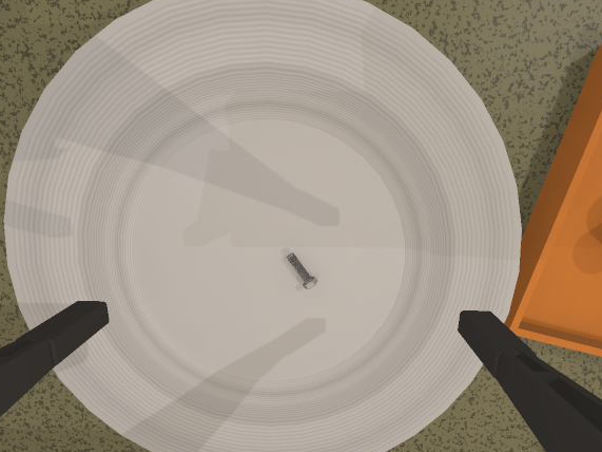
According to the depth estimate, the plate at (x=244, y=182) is 14.1 centimeters from the camera.
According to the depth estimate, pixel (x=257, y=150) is 13.9 centimeters from the camera.
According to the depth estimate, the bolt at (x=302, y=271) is 14.3 centimeters from the camera.
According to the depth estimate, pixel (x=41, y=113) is 12.7 centimeters from the camera.
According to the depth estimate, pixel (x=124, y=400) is 15.2 centimeters from the camera.
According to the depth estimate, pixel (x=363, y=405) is 15.4 centimeters from the camera.
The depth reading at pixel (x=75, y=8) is 13.4 centimeters.
